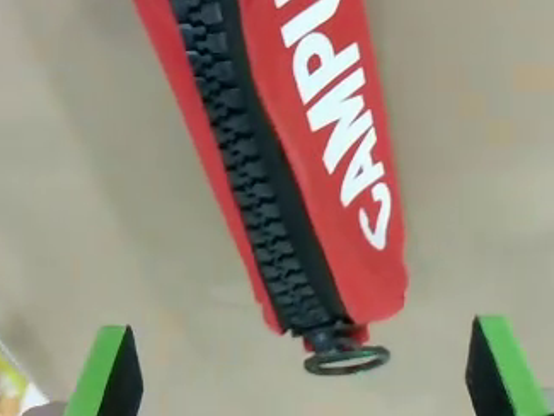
pixel (121, 288) z distance from camera:
351 millimetres
the pouch at (280, 63) depth (from camera):
171 millimetres
nearer the camera, pixel (186, 63) or pixel (510, 196):
Pixel (186, 63)
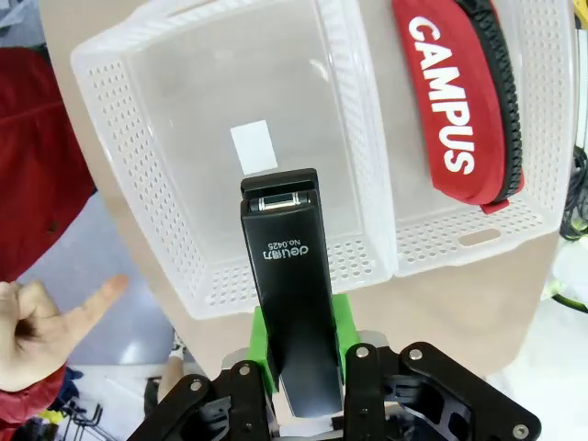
the red pouch at (459, 92) z distance from camera:
245 millimetres
pixel (271, 157) depth (from camera):
323 millimetres
nearer the camera, pixel (322, 382) or pixel (461, 257):
Pixel (322, 382)
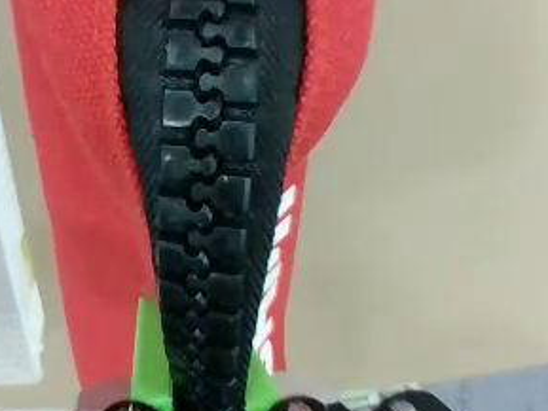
pixel (325, 324) z distance from camera:
594 millimetres
pixel (380, 12) depth (from camera):
487 millimetres
nearer the camera, pixel (425, 40) or the red pouch at (76, 116):
The red pouch at (76, 116)
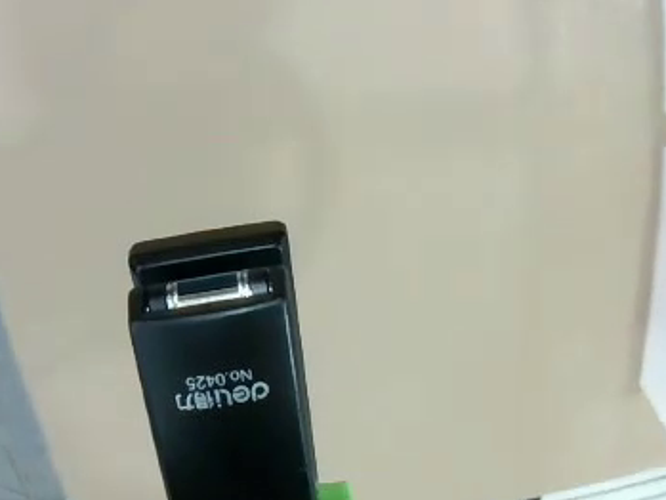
pixel (54, 126) z distance from camera:
364 millimetres
pixel (29, 443) depth (from camera):
1472 millimetres
nearer the camera, the stapler at (224, 426) or pixel (418, 256):
The stapler at (224, 426)
